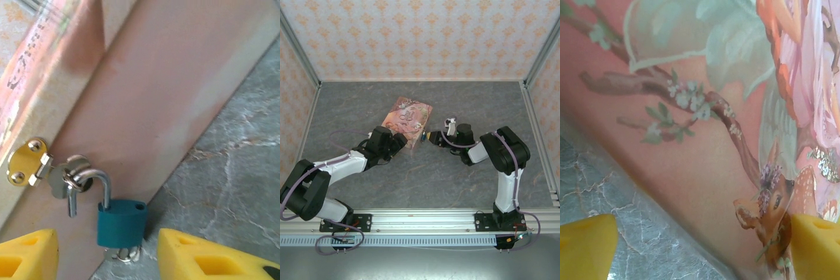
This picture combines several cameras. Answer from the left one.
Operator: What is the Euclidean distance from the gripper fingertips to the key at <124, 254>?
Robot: 51 mm
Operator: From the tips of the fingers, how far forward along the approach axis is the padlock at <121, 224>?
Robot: 19 mm
